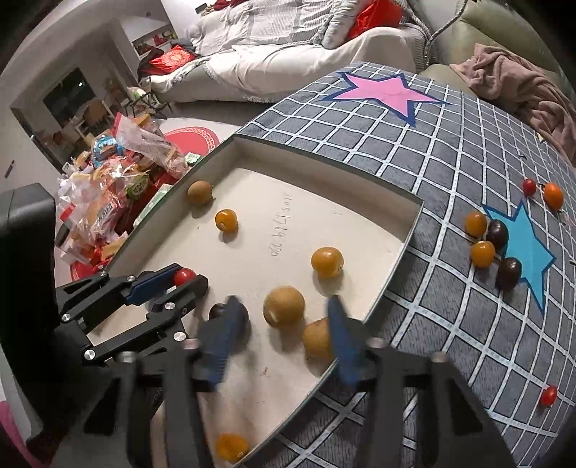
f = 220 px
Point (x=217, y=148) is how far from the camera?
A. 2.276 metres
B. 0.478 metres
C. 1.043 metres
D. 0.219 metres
D
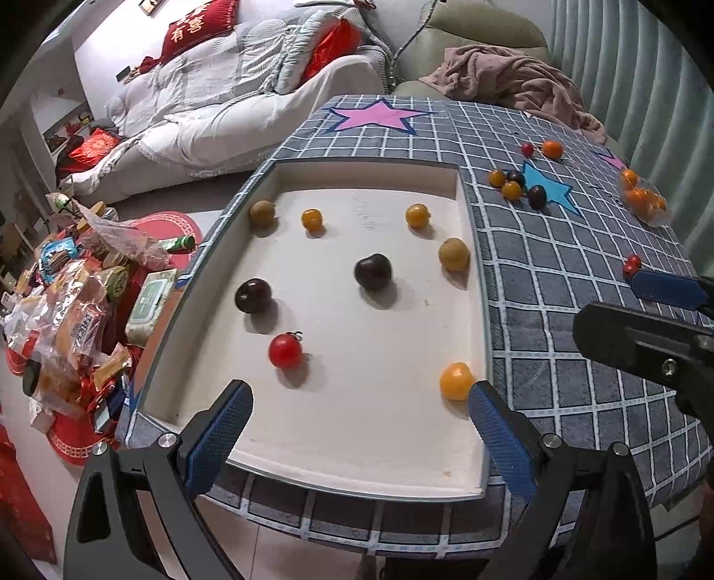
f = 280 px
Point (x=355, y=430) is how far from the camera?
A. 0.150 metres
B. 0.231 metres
A
